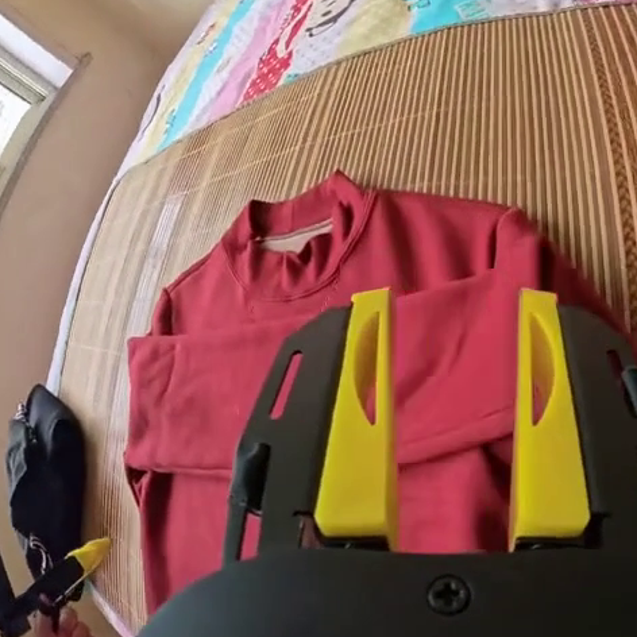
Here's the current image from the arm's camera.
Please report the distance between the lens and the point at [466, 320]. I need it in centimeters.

The depth is 21.9 cm.

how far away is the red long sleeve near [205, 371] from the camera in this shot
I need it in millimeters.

Looks like 371 mm.

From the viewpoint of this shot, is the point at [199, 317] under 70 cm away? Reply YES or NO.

YES

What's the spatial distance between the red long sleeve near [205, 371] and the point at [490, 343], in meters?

My estimate is 0.271 m.

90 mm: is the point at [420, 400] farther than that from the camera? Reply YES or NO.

YES

